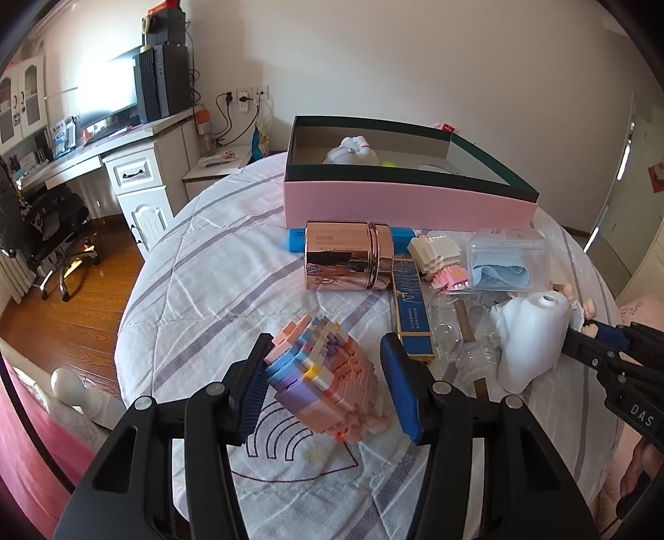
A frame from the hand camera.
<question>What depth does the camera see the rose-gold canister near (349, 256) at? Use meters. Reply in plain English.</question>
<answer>The rose-gold canister near (349, 256) lies at roughly 0.15 metres from the camera.</answer>
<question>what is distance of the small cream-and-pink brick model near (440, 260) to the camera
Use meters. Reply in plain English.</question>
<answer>The small cream-and-pink brick model near (440, 260) appears at a camera distance of 0.17 metres.</answer>
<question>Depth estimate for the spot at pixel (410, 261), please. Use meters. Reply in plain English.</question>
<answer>The range from the camera to the spot at pixel (410, 261) is 0.17 metres.</answer>
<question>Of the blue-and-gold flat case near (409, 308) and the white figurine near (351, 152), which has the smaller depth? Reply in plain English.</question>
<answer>In the depth comparison of the blue-and-gold flat case near (409, 308) and the white figurine near (351, 152), the closer one is the blue-and-gold flat case.</answer>
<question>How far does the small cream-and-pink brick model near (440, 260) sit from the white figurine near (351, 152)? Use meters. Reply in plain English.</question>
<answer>As the crow flies, the white figurine near (351, 152) to the small cream-and-pink brick model near (440, 260) is 0.16 metres.</answer>
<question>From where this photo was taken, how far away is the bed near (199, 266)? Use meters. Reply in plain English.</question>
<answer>From the lens, the bed near (199, 266) is about 0.18 metres away.</answer>
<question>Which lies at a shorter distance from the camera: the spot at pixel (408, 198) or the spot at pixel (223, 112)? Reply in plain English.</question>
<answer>Out of the spot at pixel (408, 198) and the spot at pixel (223, 112), closest to the camera is the spot at pixel (408, 198).</answer>
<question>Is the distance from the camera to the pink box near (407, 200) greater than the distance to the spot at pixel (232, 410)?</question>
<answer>Yes.</answer>
